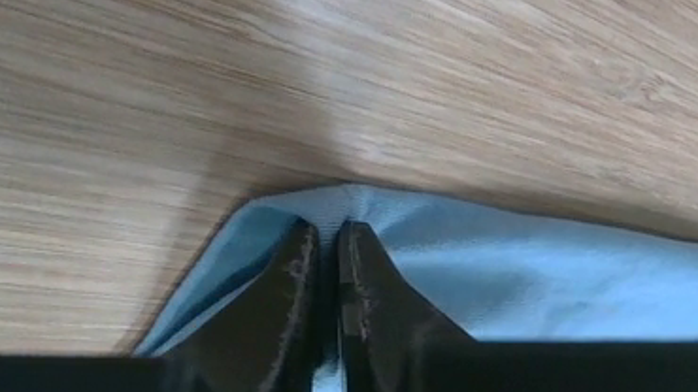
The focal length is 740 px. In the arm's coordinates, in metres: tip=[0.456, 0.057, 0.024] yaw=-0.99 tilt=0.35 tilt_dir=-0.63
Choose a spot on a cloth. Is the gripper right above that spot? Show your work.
Cloth: at (508, 274)
Spot straight below the gripper: (320, 199)
Offset right in the picture ≈ 0.046 m
Offset up in the picture ≈ -0.039 m
Picture right, in the arm's axes = (cos(yaw), sin(yaw)) = (cos(-0.99), sin(-0.99)) = (0.549, -0.836)
Picture up, in the arm's axes = (-sin(yaw), cos(yaw)) = (0.836, 0.549)
Move = offset right · picture right + offset up · picture up = 0.046 · (0.549, -0.836) + (-0.039) · (0.836, 0.549) = (-0.007, -0.060) m
Goal = tip + move = (0.456, 0.057) + (-0.007, -0.060) = (0.449, -0.003) m
Distance to move = √((-0.007)² + (-0.060)²) = 0.060 m
Lined up (within 0.02 m)? 0.060 ≥ 0.02, so no
